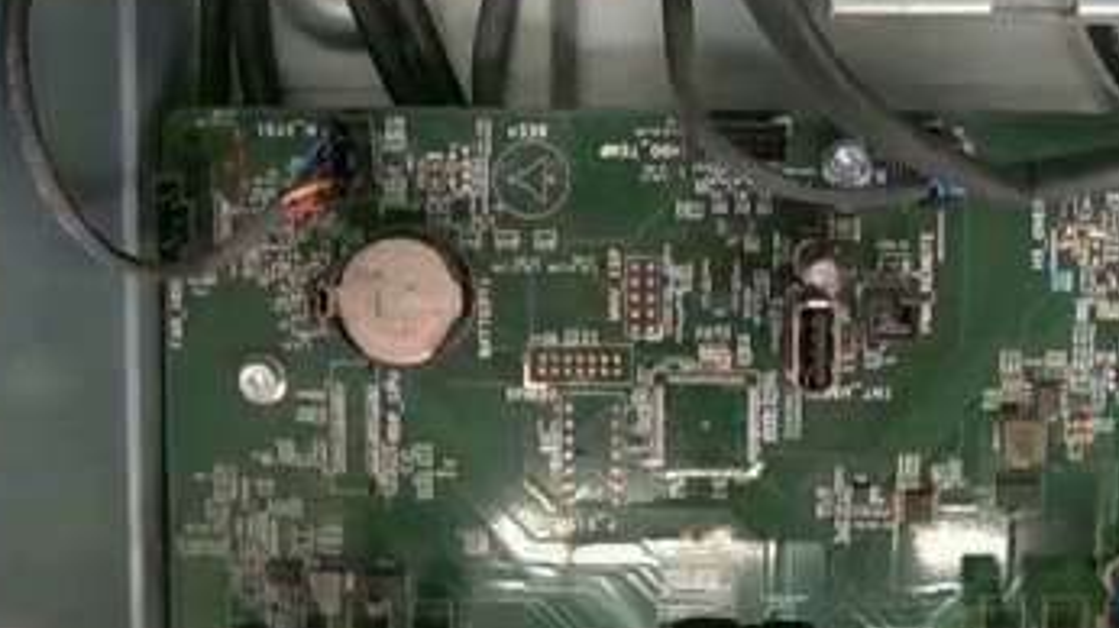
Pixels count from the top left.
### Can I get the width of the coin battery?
21 millimetres.

